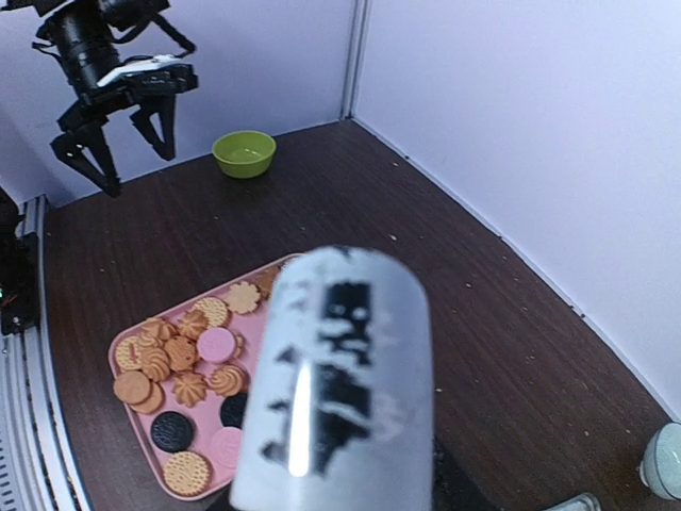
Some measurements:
If one sentence says the black cookie located at (x=171, y=428) is not left of centre and another says the black cookie located at (x=171, y=428) is not right of centre, which sentence is correct, the first or the second?
The second.
Which edge of the photo, left or right, is the tan ridged cookie located at (x=185, y=468) farther from?
Right.
